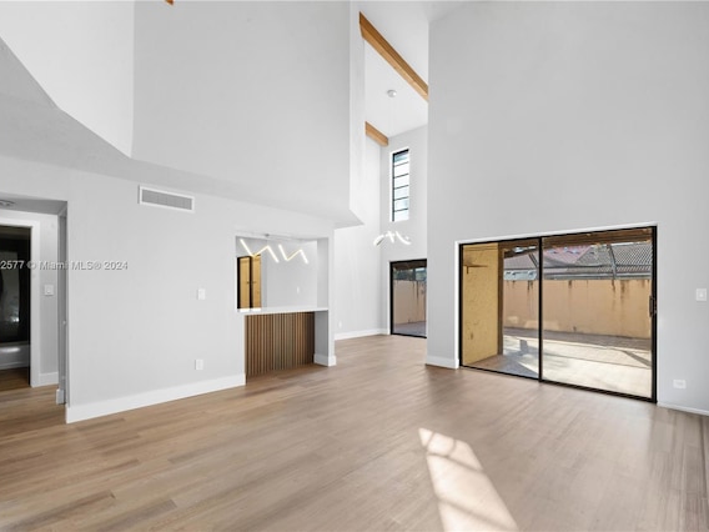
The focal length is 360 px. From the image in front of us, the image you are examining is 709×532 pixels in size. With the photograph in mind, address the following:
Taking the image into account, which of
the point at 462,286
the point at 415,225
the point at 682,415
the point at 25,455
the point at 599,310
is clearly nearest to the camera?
the point at 25,455

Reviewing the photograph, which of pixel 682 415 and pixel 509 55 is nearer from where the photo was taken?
pixel 682 415

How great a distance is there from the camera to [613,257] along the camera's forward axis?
462 cm

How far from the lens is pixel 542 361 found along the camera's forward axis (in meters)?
5.06

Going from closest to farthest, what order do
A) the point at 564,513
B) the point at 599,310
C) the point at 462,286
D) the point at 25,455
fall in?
the point at 564,513 → the point at 25,455 → the point at 599,310 → the point at 462,286

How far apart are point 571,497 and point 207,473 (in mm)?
2523

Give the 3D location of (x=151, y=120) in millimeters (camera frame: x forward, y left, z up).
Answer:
(3525, 1931, 1389)

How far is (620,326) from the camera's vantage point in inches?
179

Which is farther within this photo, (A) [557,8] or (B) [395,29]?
(B) [395,29]

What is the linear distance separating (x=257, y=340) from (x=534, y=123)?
5242mm

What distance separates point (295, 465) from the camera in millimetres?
2793

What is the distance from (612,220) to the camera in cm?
440

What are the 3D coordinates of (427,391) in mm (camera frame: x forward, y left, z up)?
(4668, -957, -1632)

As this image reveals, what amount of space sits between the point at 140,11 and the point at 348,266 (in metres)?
6.77

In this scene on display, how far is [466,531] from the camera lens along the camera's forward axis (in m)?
2.03

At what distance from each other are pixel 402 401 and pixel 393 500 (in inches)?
77.6

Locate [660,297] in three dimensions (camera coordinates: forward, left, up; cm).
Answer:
(404, -354, -37)

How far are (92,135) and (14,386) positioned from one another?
13.7 ft

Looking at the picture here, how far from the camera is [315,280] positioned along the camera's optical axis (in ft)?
29.5

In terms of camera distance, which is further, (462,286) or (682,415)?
(462,286)

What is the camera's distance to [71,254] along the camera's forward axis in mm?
3858

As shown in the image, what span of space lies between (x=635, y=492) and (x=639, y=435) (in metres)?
1.18

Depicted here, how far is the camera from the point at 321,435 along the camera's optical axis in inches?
131
